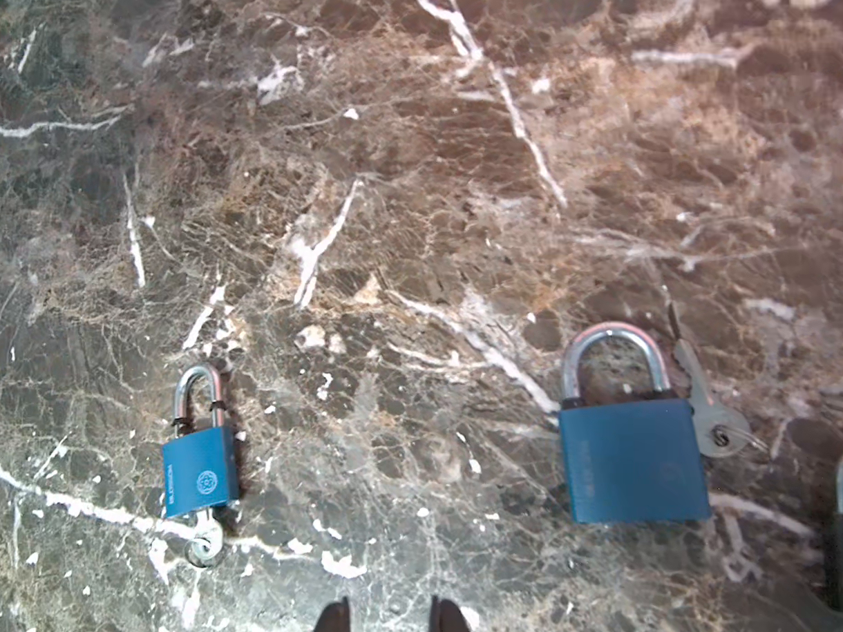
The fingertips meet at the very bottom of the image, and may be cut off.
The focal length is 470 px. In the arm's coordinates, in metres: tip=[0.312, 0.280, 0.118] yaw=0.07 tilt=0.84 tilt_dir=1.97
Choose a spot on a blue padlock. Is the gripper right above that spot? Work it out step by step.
Blue padlock: pixel (633, 462)
Where the gripper would land: (466, 574)
Gap right in the picture ~ 0.065 m
Gap up in the picture ~ 0.037 m
Picture right, in the arm's axes = (cos(yaw), sin(yaw)) = (cos(0.07), sin(0.07)) = (0.998, 0.070)
Picture up, in the arm's axes = (-sin(yaw), cos(yaw)) = (-0.070, 0.998)
Move = gap right * picture right + gap up * picture up = 0.065 * (0.998, 0.070) + 0.037 * (-0.070, 0.998) = (0.062, 0.041) m
Goal = tip + move = (0.312, 0.280) + (0.062, 0.041) = (0.374, 0.321) m
Distance to move = sqrt(0.062**2 + 0.041**2) = 0.074 m
Lined up (within 0.02 m)? 0.074 >= 0.02, so no
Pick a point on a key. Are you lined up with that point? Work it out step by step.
Key: pixel (709, 400)
Where the gripper would land: (466, 574)
Gap right in the picture ~ 0.095 m
Gap up in the picture ~ 0.058 m
Picture right, in the arm's axes = (cos(yaw), sin(yaw)) = (cos(0.07), sin(0.07)) = (0.998, 0.070)
Picture up, in the arm's axes = (-sin(yaw), cos(yaw)) = (-0.070, 0.998)
Move = gap right * picture right + gap up * picture up = 0.095 * (0.998, 0.070) + 0.058 * (-0.070, 0.998) = (0.091, 0.065) m
Goal = tip + move = (0.312, 0.280) + (0.091, 0.065) = (0.403, 0.345) m
Distance to move = sqrt(0.091**2 + 0.065**2) = 0.112 m
Lined up (within 0.02 m)? 0.112 >= 0.02, so no
